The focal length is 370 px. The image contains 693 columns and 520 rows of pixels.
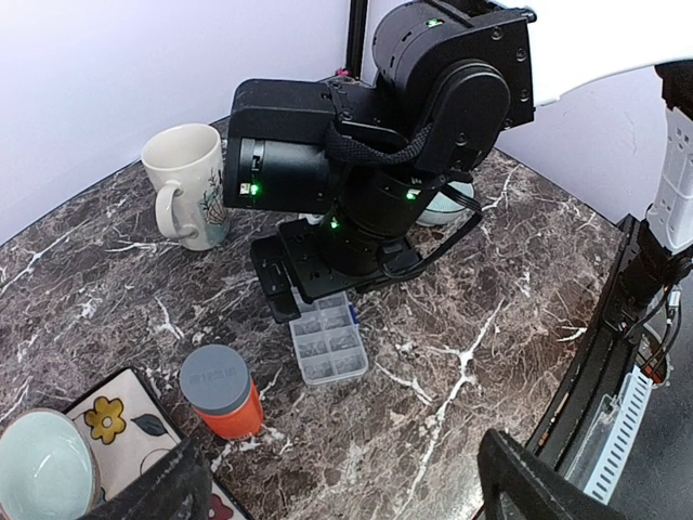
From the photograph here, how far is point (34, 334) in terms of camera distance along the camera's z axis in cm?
35.6

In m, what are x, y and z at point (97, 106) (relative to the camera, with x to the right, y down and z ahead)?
(-0.396, -0.256, 0.490)

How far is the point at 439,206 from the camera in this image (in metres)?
0.485

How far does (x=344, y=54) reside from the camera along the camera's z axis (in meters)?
0.844

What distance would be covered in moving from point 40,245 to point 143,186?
0.195 metres

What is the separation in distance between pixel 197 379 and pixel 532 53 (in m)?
0.281

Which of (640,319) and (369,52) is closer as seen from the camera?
(640,319)

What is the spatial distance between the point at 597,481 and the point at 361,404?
278 millimetres

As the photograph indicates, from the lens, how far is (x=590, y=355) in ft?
1.239

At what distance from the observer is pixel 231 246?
1.517 feet

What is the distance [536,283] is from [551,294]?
2.6cm

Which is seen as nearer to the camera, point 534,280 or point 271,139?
point 271,139

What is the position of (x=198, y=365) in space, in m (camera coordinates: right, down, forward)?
(-0.101, 0.075, 0.250)

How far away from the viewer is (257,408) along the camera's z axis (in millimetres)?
290

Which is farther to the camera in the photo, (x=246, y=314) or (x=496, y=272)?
(x=496, y=272)

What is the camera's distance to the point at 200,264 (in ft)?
1.447

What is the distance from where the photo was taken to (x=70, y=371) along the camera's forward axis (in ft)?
1.099

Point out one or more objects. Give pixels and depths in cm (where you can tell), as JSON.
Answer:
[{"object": "clear organiser box", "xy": [327, 341]}, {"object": "cream mug", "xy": [190, 184], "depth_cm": 36.6}, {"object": "orange bottle", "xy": [219, 391], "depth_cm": 23.9}, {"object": "flowered tray", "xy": [120, 416], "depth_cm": 30.4}]
